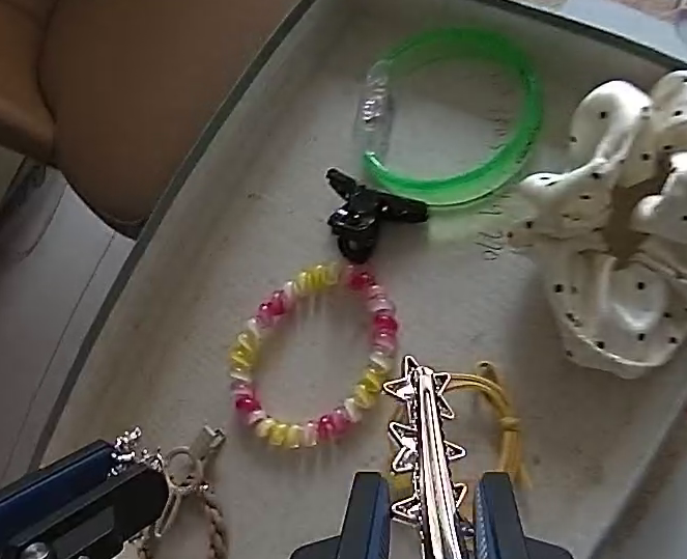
[request] In the actual world, the spot at x=592, y=281 is how far from the star hairclip at x=429, y=457?
[reply] 8.9cm
[request] From the camera's point of view, which is nearer: the star hairclip at x=429, y=457 or the spot at x=592, y=281?
[reply] the star hairclip at x=429, y=457
[request] Measure the straight-line distance from the spot at x=363, y=106 to the spot at x=416, y=546.
[reply] 16.8cm
[request] What distance separates the spot at x=35, y=387 from the camera?
[reply] 115.5cm
[request] please estimate depth for the spot at x=618, y=530
[reply] 18.6cm
[request] What depth does the camera see the spot at x=416, y=546 at?
[reply] 20.9cm
